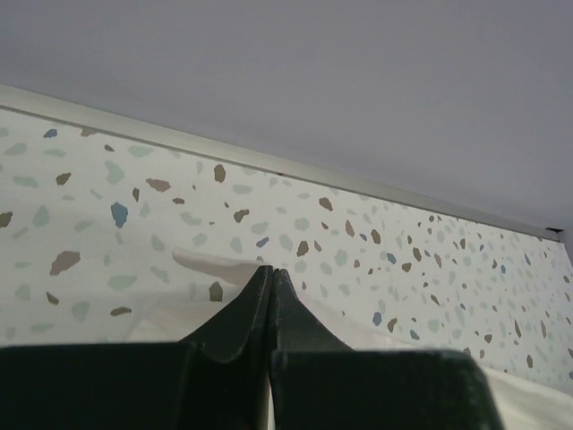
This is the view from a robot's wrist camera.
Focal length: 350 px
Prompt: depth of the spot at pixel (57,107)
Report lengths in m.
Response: 0.295 m

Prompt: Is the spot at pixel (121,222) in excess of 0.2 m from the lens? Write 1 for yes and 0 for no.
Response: 1

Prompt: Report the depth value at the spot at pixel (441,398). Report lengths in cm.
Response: 3.1 cm

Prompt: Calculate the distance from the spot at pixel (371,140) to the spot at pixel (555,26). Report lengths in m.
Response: 0.178 m

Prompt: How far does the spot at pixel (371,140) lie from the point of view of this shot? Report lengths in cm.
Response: 38.6 cm

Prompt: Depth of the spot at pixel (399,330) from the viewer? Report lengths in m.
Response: 0.391 m

